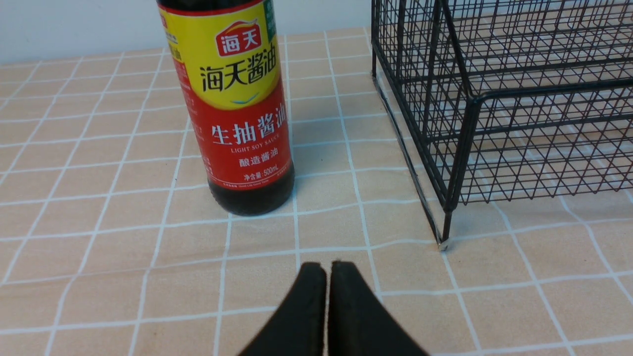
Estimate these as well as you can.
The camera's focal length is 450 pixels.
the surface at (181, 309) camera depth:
269 millimetres
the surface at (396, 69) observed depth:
374 millimetres
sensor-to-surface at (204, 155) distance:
295 millimetres
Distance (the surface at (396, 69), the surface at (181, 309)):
249 millimetres
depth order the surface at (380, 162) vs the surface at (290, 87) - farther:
The surface at (290, 87)
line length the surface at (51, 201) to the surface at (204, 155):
143 millimetres
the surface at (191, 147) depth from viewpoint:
392 millimetres
